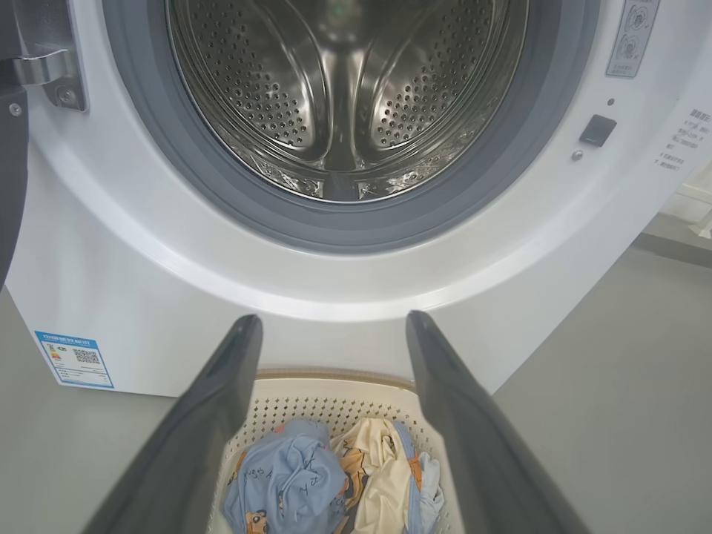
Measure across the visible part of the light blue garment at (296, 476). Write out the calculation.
Real size ≈ 12.1 cm
Opposite edges: (234, 476), (345, 476)
Size in the image = 345 - 234 = 111 px
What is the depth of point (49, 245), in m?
0.313
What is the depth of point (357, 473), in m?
0.414
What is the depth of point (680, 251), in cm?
120.9
